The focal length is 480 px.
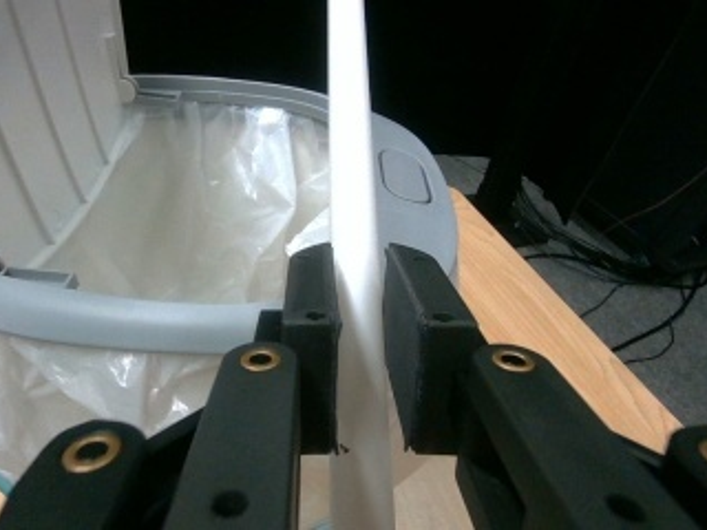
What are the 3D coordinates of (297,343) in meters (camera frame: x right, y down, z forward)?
(-0.009, 0.013, 0.076)

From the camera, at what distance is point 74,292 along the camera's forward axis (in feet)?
0.438

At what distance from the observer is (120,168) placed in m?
0.256

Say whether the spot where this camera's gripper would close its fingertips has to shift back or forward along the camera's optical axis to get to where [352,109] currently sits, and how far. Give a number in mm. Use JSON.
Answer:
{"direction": "forward", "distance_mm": 39}

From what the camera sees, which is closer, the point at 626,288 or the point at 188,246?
the point at 188,246

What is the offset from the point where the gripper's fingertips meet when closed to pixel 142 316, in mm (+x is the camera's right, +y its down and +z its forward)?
(-59, 8, 19)

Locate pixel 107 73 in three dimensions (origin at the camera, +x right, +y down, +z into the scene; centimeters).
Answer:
(-12.6, -9.8, 23.5)

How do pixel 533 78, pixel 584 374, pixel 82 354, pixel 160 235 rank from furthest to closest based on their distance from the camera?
1. pixel 533 78
2. pixel 584 374
3. pixel 160 235
4. pixel 82 354

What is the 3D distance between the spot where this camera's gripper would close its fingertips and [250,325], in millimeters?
40

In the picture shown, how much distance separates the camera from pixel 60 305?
0.426ft

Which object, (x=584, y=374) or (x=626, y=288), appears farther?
(x=626, y=288)

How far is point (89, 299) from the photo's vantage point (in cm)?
13.2

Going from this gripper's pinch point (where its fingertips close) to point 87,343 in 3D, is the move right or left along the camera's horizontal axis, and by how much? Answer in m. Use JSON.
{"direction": "left", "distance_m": 0.074}

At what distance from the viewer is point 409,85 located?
1423mm

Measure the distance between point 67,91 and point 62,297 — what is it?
11.5 cm

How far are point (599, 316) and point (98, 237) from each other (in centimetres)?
144.5

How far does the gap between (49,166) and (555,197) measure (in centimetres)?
160.3

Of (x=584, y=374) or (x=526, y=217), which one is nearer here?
(x=584, y=374)

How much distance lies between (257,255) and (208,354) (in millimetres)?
160

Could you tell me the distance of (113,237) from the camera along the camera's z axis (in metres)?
0.290

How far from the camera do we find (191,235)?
0.311m

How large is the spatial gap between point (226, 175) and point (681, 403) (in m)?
1.347

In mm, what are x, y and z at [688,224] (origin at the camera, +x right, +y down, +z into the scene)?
(911, -112, 1392)

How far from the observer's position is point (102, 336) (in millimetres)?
130

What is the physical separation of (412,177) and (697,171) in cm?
137.2

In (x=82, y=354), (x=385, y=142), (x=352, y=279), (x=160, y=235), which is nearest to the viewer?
(x=352, y=279)

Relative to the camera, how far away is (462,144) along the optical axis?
164.5 cm
